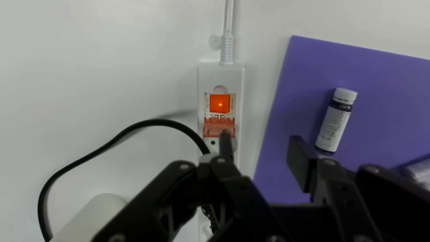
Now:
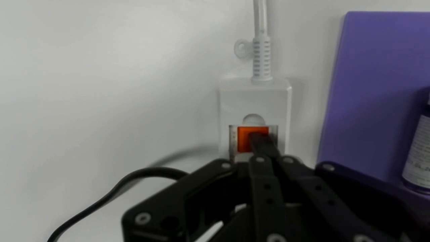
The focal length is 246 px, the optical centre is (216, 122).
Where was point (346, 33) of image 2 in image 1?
[291, 47]
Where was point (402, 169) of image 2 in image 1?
[316, 139]
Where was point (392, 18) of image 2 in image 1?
[318, 43]
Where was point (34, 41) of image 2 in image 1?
[62, 17]
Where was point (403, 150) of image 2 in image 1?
[317, 127]
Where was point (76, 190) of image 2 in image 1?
[79, 141]
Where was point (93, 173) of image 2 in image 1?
[96, 127]
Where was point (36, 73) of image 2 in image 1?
[59, 43]
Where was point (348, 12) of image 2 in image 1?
[292, 35]
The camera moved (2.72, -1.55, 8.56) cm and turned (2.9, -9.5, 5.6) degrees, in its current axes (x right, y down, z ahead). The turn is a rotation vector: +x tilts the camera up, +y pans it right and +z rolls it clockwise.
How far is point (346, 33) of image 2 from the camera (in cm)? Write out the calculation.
Same point in image 1: (291, 47)
Lens distortion: small
Corrected for the turn = (291, 47) rotated by (-2.9, 9.5, -5.6) degrees = (329, 47)
Shift in x = 329 - 346 = -17 px
Pixels from centre = 329 - 216 = 113 px
Depth = (focal length · move right - pixels from centre · move ahead) / shift = (246 · 2.72 - 113 · 8.56) / (-17) = (669.12 - 967.28) / (-17) = -298.16 / (-17) = 17.5 cm
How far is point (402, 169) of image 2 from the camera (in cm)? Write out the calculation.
Same point in image 1: (316, 139)
Lens distortion: small
Corrected for the turn = (316, 139) rotated by (-2.9, 9.5, -5.6) degrees = (370, 141)
Shift in x = 370 - 402 = -32 px
Pixels from centre = 370 - 216 = 154 px
Depth = (focal length · move right - pixels from centre · move ahead) / shift = (246 · 2.72 - 154 · 8.56) / (-32) = (669.12 - 1318.24) / (-32) = -649.12 / (-32) = 20.3 cm
